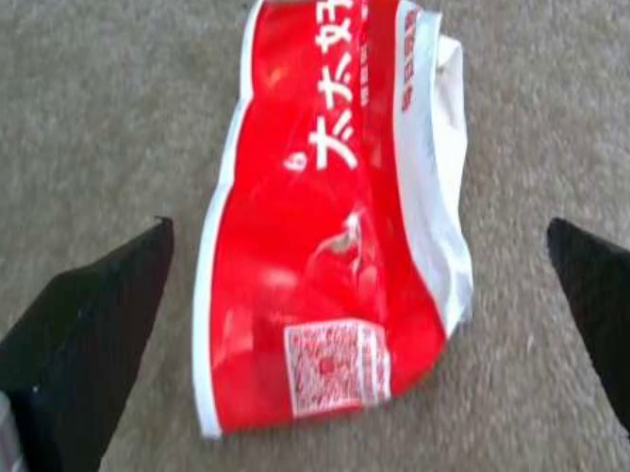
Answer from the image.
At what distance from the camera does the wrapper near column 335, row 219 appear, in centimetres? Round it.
18
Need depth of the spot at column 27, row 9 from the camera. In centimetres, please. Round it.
26
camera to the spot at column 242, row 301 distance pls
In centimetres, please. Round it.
17
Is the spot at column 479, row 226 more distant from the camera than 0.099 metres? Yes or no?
Yes
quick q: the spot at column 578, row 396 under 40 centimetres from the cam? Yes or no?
Yes
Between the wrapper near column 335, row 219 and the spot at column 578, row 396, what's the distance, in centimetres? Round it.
12
